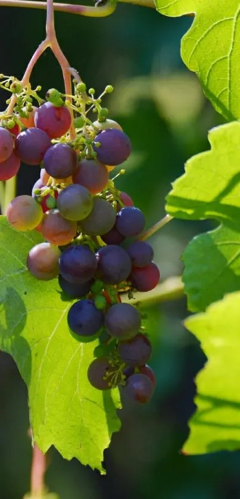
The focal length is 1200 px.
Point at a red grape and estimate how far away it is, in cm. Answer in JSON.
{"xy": [43, 261], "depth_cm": 50.2}
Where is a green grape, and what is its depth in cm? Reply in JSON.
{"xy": [24, 213], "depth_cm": 49.6}
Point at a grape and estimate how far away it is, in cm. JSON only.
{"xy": [113, 264], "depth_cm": 48.8}
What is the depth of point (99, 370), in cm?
51.2
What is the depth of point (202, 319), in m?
0.415
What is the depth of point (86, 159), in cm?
49.2
